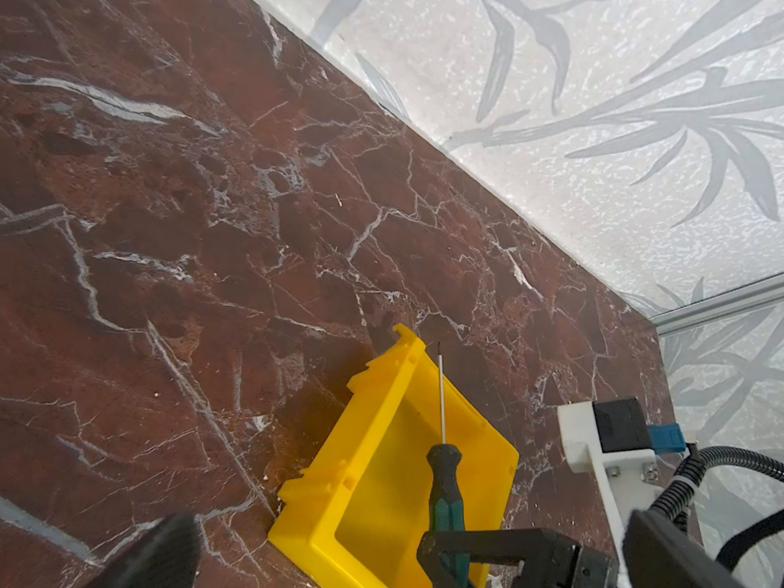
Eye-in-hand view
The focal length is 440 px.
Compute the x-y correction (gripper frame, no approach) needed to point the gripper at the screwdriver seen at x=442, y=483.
right 0.024 metres, down 0.152 metres
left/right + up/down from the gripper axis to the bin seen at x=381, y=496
left 0.019 metres, down 0.200 metres
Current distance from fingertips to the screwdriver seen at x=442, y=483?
0.212 metres
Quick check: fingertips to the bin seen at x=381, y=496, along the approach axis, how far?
0.177 metres
